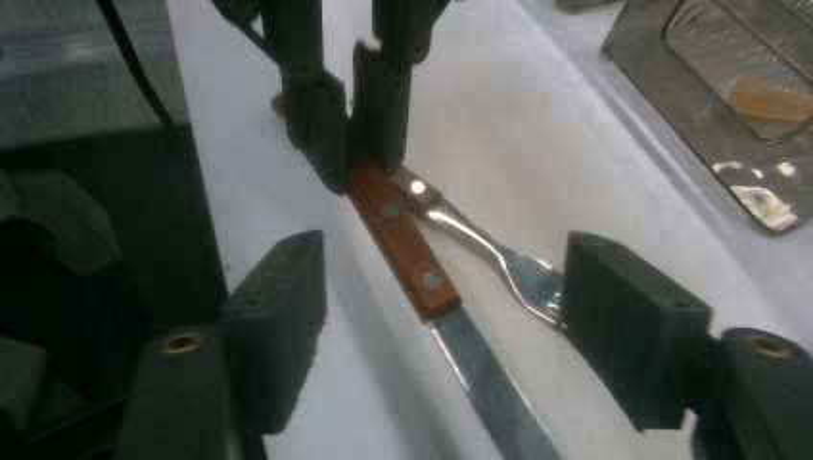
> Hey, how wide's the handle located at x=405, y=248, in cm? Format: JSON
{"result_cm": 1.3}
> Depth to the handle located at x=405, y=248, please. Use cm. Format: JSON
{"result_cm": 12.8}
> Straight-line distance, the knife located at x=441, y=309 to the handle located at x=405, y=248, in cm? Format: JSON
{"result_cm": 2.1}
